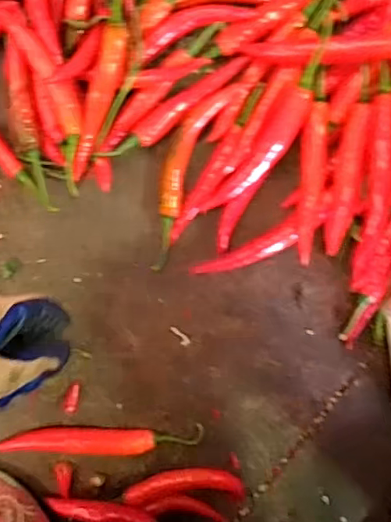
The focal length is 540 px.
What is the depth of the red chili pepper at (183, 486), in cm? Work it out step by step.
Opposite edges: (122, 496), (243, 484)
Physical size: about 10.9 cm
Apparent size = sqrt((243 - 122)^2 + (496 - 484)^2) = 122 px
Distance from the camera = focal length * physical size / apparent size = 540 * 10.9 / 122 = 48.2 cm
